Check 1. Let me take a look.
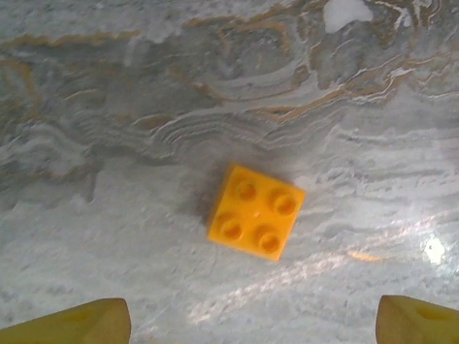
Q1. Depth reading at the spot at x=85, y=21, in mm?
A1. 152 millimetres

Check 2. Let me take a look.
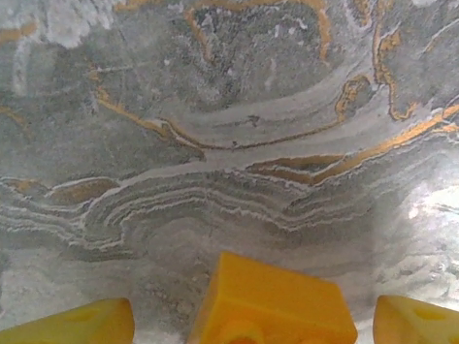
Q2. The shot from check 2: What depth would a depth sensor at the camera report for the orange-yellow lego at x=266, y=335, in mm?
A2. 78 millimetres

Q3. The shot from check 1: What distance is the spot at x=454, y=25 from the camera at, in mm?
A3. 166 millimetres

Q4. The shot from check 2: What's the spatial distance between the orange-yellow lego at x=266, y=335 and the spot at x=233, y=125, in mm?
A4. 45 millimetres

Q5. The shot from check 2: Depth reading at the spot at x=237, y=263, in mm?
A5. 90 millimetres

